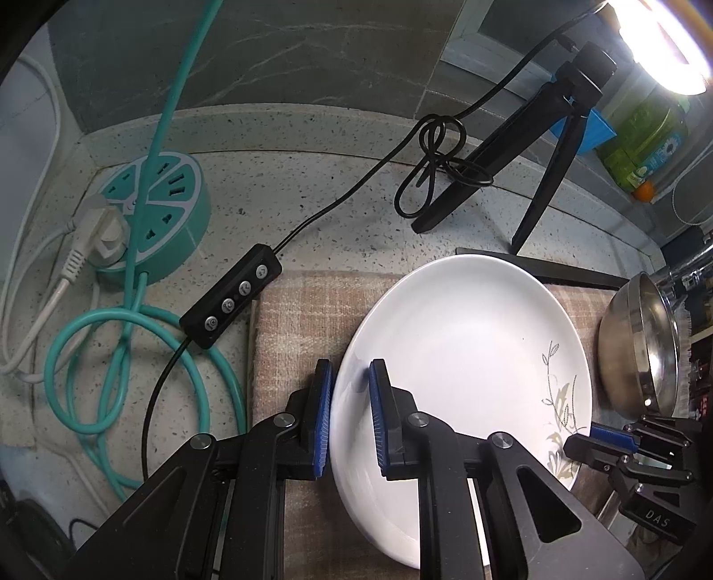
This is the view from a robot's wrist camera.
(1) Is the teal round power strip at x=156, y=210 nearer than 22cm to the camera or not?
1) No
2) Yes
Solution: 2) Yes
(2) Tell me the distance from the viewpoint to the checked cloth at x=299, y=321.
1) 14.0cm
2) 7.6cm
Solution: 1) 14.0cm
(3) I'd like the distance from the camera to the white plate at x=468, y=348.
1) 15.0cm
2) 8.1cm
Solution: 1) 15.0cm
